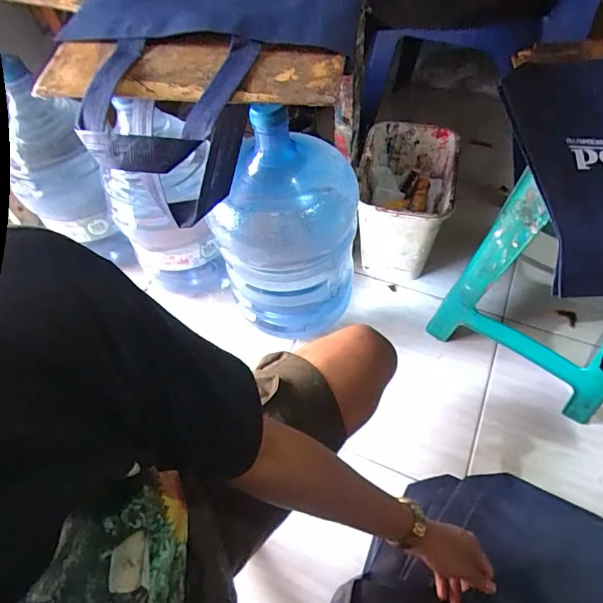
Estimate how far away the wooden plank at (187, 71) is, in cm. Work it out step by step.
Endpoints: (45, 65), (342, 73)
Actual span ≈ 27.6 cm
Span in the image = √((342 - 45)² + (73 - 65)²) = 297 px
Focal length ≈ 430 px
Distance = focal length · actual span / span in the image = 430 · 27.6 / 297 = 40.0 cm
